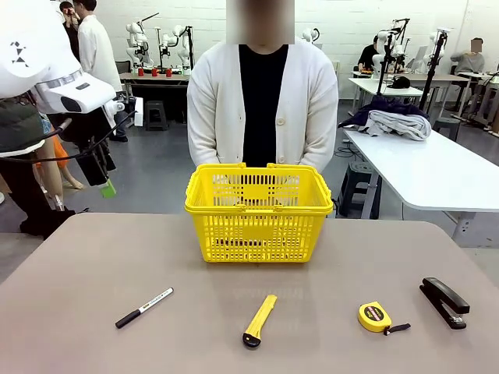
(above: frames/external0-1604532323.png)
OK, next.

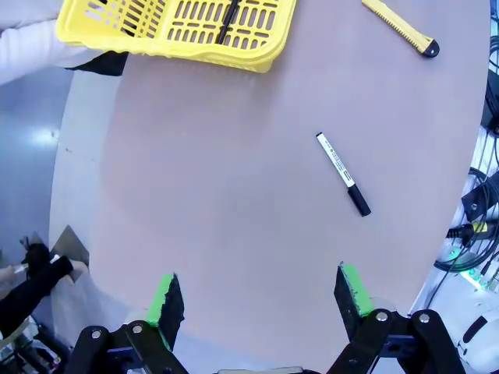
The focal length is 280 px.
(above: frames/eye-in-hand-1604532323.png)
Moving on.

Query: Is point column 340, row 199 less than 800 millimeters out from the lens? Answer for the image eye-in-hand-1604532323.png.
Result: yes
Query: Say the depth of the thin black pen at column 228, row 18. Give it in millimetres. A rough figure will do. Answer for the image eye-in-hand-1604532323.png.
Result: It's about 369 millimeters away.
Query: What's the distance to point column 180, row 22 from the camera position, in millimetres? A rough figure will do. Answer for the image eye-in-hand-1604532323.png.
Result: Around 391 millimeters.
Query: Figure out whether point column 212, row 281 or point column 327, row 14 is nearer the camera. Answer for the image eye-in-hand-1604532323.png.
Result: Point column 327, row 14, it seems.
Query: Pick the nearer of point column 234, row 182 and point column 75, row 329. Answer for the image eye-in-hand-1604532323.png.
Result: Closer: point column 234, row 182
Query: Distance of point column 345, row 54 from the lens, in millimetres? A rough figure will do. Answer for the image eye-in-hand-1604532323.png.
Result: It's about 363 millimeters away.
